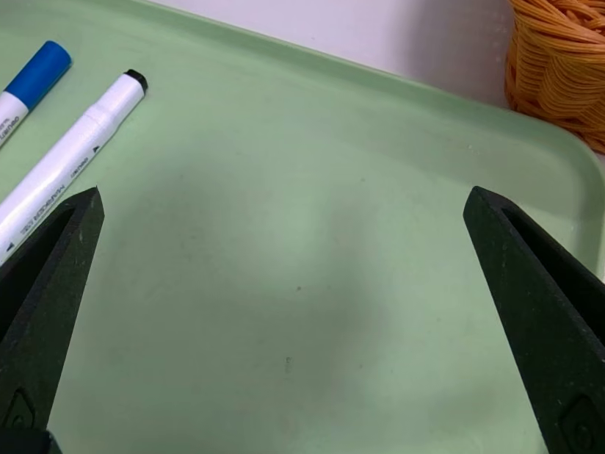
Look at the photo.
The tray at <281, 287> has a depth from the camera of 22 cm.
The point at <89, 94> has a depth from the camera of 24 cm.
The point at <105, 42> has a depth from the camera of 26 cm.
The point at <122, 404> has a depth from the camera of 19 cm.
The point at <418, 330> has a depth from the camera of 22 cm.
